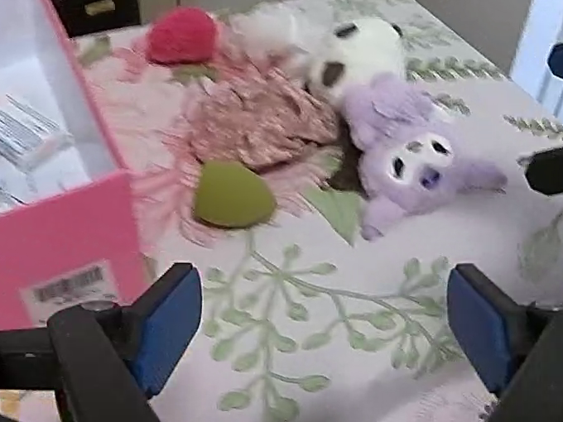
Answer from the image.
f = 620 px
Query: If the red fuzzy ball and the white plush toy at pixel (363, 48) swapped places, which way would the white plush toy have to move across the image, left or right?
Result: left
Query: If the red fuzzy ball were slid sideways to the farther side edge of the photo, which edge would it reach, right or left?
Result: right
